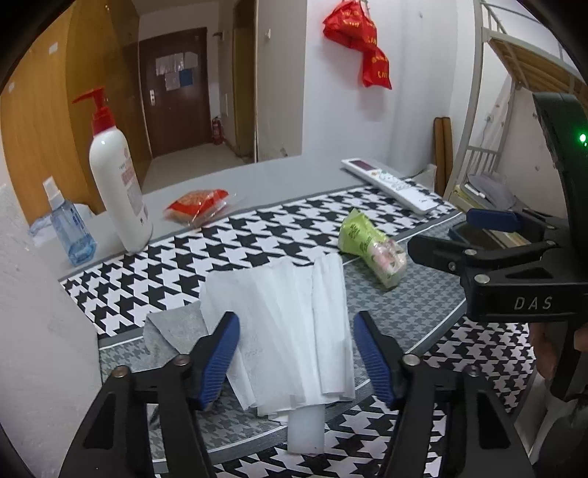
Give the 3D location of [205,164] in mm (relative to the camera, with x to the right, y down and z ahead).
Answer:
(-1100, -1117, 2447)

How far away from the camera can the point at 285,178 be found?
1.183 ft

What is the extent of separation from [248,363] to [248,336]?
0.063ft

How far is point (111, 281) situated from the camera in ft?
0.630

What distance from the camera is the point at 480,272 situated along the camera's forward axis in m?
0.079

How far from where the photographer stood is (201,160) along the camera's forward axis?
2545 mm

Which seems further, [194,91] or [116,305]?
[194,91]

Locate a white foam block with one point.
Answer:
(37,331)

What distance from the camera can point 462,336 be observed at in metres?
0.155

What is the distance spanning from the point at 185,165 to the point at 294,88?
1.998m

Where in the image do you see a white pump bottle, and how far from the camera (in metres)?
[118, 184], 0.170 metres

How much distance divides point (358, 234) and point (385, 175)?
0.677 feet

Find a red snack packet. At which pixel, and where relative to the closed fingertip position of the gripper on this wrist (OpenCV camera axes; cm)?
[197,204], offset (-12.1, -9.8, 12.5)

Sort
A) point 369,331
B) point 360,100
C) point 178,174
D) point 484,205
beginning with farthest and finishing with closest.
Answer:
1. point 178,174
2. point 360,100
3. point 484,205
4. point 369,331

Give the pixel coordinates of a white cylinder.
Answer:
(307,428)

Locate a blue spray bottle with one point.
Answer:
[74, 228]

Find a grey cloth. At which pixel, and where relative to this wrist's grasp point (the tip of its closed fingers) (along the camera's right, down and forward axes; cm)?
(173,327), offset (-9.0, 1.9, 1.4)

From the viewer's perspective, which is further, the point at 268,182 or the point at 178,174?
the point at 178,174

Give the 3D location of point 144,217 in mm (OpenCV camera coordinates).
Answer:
(-184, -47, 229)

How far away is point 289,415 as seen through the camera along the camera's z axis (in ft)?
0.367

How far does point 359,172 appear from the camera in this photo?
36.1cm

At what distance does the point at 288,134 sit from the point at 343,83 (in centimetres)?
48.9

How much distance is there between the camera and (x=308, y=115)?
43.00 inches
